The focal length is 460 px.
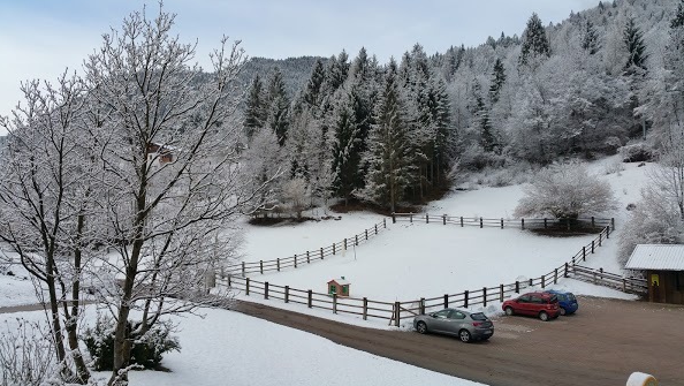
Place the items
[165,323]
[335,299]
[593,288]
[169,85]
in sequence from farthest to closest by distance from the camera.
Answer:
[593,288] → [335,299] → [165,323] → [169,85]

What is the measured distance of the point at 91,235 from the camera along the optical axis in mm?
7920

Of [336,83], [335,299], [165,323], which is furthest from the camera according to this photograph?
[336,83]

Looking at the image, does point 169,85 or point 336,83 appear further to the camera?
point 336,83

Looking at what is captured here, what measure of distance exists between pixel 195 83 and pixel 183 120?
0.76 metres

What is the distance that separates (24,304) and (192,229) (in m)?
19.6

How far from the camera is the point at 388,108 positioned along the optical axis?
54123mm

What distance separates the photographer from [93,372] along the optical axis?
10.7 meters

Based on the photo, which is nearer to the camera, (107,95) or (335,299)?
(107,95)

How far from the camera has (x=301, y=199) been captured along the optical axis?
2059 inches

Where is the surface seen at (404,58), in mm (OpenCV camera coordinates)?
(10121, -21733, 74437)

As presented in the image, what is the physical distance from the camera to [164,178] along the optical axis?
845 centimetres

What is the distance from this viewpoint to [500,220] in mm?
42242

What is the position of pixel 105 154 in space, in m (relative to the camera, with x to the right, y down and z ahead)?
(-3.95, -0.64, 7.72)

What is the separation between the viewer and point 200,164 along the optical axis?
8445mm

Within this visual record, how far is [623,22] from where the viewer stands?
70985 millimetres

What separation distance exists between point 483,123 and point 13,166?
65.2 meters

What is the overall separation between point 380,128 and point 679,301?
34200 mm

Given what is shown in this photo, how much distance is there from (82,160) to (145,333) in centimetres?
334

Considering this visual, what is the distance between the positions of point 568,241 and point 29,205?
35.5 metres

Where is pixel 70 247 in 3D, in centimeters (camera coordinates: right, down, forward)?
(-460, 92, 785)

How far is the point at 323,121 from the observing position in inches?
2442

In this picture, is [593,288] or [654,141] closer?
[593,288]
